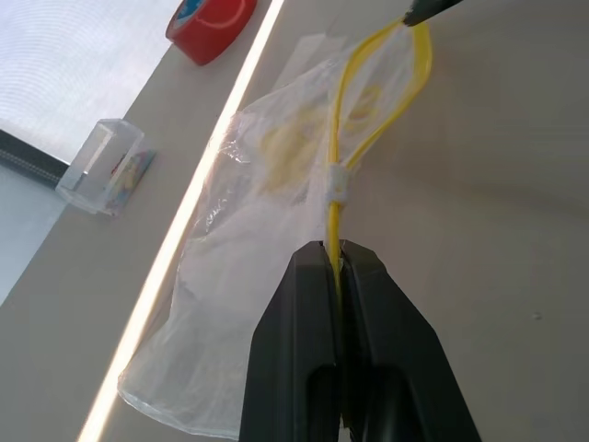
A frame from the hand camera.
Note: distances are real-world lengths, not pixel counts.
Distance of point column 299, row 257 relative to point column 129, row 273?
27.3 centimeters
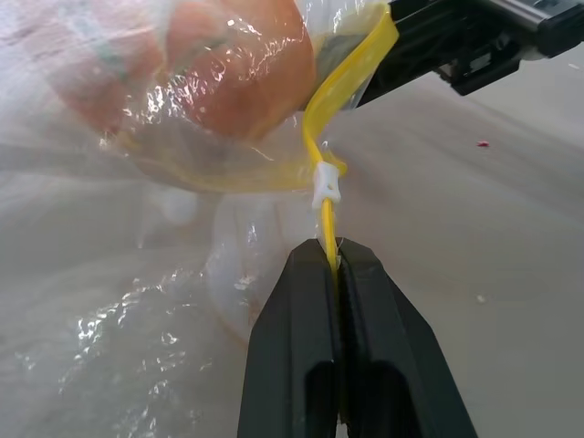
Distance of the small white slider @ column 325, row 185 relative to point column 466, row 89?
9.3 centimeters
